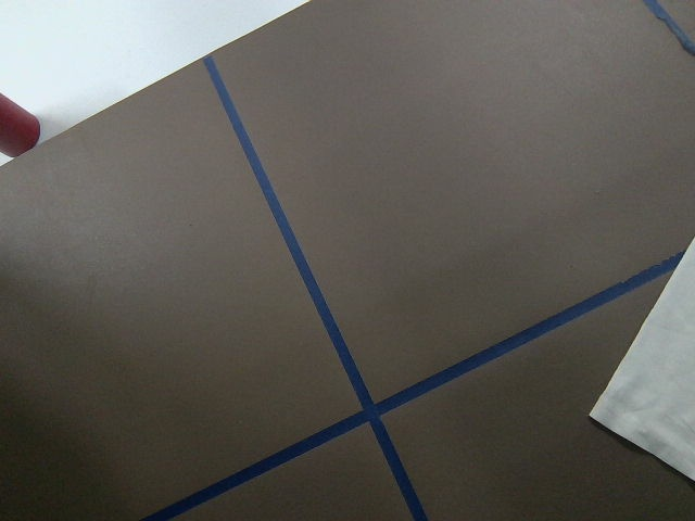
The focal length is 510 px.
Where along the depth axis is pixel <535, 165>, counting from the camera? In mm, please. About 448 mm
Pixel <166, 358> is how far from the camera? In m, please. About 0.459 m
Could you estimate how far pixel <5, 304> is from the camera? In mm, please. About 498 mm
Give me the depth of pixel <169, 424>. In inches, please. About 17.5 in
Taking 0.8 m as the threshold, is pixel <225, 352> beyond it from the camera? No
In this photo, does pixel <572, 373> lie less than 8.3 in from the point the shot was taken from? No
